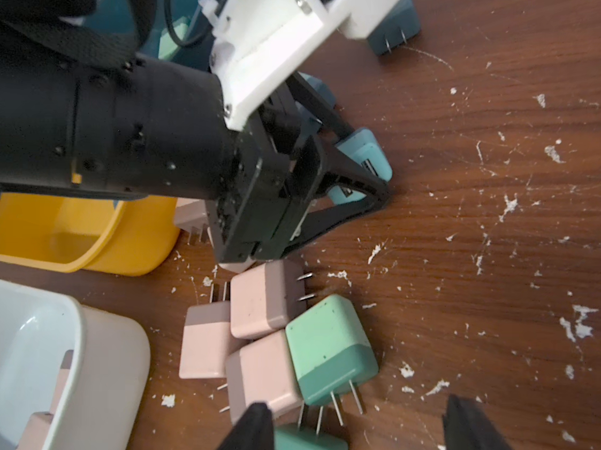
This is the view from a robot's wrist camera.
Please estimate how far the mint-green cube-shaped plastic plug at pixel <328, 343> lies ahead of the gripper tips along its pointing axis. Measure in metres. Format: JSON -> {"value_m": 0.094}
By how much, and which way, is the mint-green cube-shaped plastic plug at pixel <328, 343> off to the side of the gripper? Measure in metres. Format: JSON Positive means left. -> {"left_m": 0.012}
